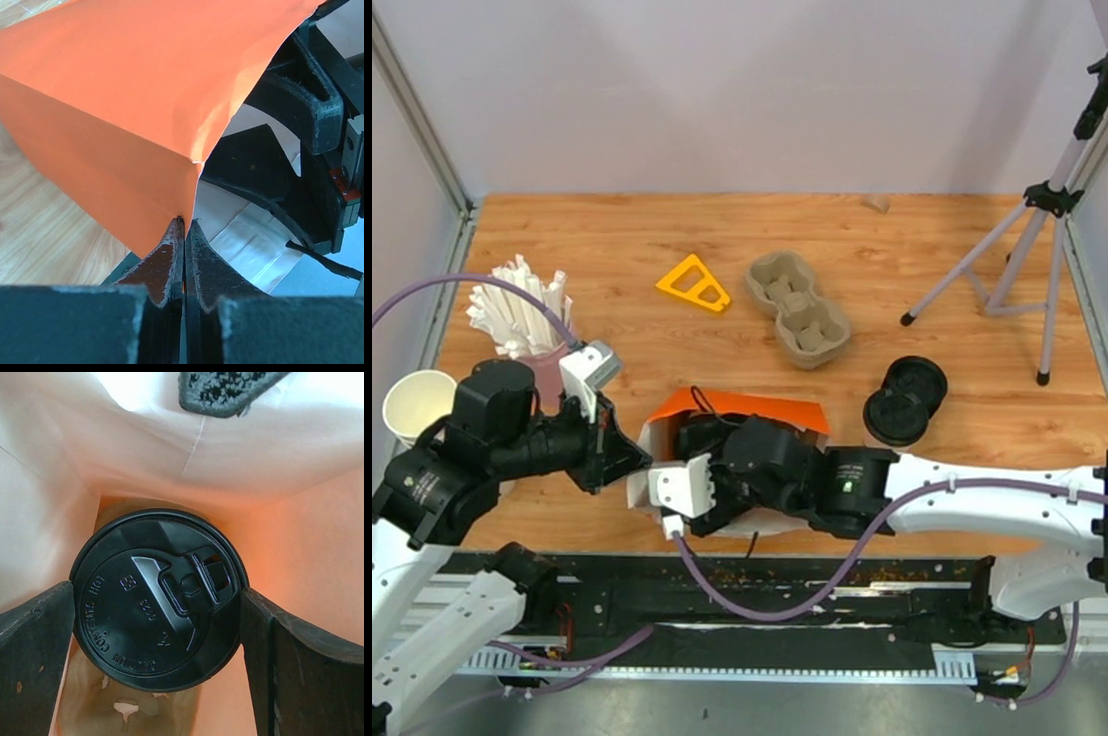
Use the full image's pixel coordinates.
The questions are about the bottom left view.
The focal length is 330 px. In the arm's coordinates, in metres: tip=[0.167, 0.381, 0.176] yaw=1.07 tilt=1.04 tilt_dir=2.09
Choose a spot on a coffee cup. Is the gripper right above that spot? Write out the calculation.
Coffee cup: pixel (139, 633)
Going straight down, the gripper lands at: (156, 591)
Error right in the picture ≈ -0.008 m
Error up in the picture ≈ -0.019 m
Picture right, in the arm's axes = (cos(yaw), sin(yaw)) = (cos(1.07), sin(1.07)) = (0.480, 0.877)
Picture up, in the arm's axes = (-sin(yaw), cos(yaw)) = (-0.877, 0.480)
Move = error right × picture right + error up × picture up = -0.008 × (0.480, 0.877) + (-0.019) × (-0.877, 0.480) = (0.013, -0.016) m
Target = tip + move = (0.167, 0.381) + (0.013, -0.016) = (0.180, 0.365) m
Distance to move = √(0.013² + (-0.016)²) = 0.021 m
Lined up (within 0.02 m)? 0.021 ≥ 0.02, so no
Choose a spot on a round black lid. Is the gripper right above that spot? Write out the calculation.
Round black lid: pixel (154, 562)
Going straight down, the gripper lands at: (156, 591)
Error right in the picture ≈ -0.002 m
Error up in the picture ≈ 0.014 m
Picture right, in the arm's axes = (cos(yaw), sin(yaw)) = (cos(1.07), sin(1.07)) = (0.480, 0.877)
Picture up, in the arm's axes = (-sin(yaw), cos(yaw)) = (-0.877, 0.480)
Move = error right × picture right + error up × picture up = -0.002 × (0.480, 0.877) + 0.014 × (-0.877, 0.480) = (-0.013, 0.005) m
Target = tip + move = (0.167, 0.381) + (-0.013, 0.005) = (0.154, 0.386) m
Distance to move = √((-0.013)² + 0.005²) = 0.014 m
Lined up (within 0.02 m)? 0.014 < 0.02, so yes
